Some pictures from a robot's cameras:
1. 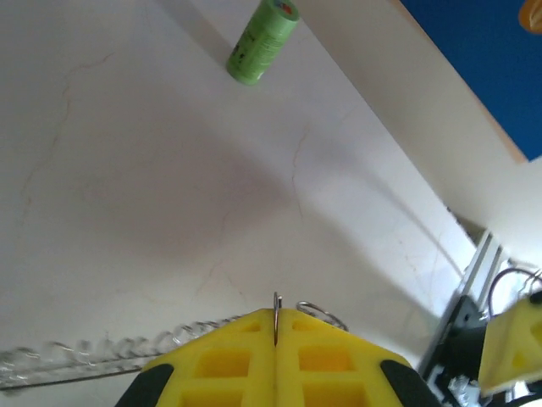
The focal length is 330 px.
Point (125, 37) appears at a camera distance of 38.4 cm.
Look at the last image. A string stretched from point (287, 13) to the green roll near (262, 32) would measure 3.5 cm.
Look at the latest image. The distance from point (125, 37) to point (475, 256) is 62.6 cm.
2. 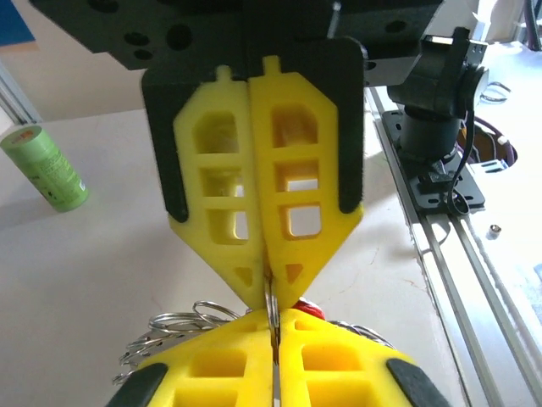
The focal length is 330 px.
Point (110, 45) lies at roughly 9.0 cm from the camera.
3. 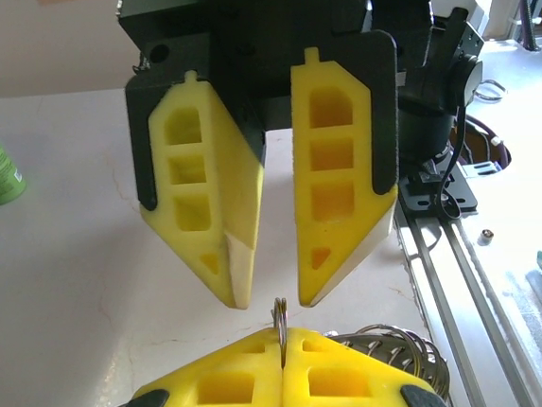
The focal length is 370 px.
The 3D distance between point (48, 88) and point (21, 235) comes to 43.9 cm.
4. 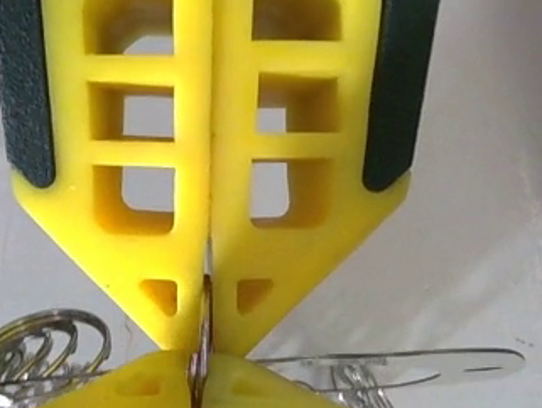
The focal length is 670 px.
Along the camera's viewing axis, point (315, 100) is 9.0 cm out.
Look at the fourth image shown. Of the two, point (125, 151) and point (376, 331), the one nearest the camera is point (125, 151).
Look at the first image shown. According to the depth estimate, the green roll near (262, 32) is 39.3 cm from the camera.
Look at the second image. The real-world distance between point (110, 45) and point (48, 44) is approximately 73.1 cm.
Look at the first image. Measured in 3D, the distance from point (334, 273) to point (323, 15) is 57.5 cm.
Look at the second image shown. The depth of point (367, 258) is 32.5 cm.
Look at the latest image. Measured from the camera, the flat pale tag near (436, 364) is 27.3 cm away.
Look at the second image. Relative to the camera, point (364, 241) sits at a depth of 34.0 cm.
